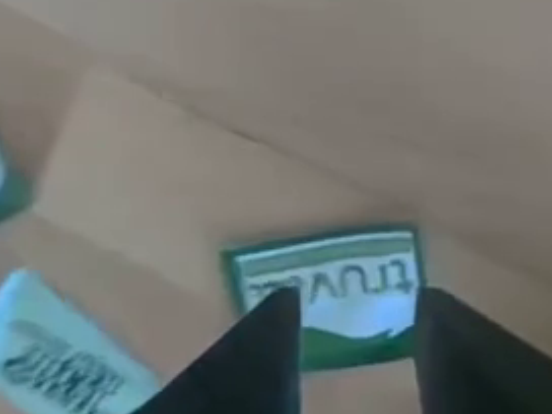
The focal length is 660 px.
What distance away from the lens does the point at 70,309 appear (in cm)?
17.8

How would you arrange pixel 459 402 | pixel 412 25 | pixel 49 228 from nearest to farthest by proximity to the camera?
pixel 459 402 → pixel 412 25 → pixel 49 228

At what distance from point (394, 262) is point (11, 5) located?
11.5cm

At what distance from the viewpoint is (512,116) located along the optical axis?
6.12 inches

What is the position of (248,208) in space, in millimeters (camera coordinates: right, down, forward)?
(-7, 0, 168)

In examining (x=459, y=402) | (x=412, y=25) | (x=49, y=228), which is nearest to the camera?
(x=459, y=402)

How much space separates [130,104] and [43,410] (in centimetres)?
9.1

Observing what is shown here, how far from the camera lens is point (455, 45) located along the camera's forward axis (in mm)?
153

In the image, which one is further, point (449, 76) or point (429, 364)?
point (449, 76)

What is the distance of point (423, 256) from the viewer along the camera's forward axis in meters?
0.166

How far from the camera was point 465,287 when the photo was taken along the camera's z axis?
0.550 ft

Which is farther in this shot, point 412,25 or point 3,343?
point 3,343

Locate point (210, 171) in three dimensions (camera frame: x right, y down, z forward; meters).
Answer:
(-0.017, -0.009, 0.167)

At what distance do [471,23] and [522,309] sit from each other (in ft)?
0.239

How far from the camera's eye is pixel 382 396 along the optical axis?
17.7cm

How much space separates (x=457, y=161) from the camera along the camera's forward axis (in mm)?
160

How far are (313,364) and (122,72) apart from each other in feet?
0.294

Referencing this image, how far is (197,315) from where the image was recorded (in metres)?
0.177

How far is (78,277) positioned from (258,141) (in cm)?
6.2

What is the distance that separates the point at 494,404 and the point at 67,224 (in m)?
0.132

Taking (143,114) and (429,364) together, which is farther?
(143,114)

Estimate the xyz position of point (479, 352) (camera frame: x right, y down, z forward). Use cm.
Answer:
(2.4, 1.7, 7.6)

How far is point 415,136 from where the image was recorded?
15.9 cm
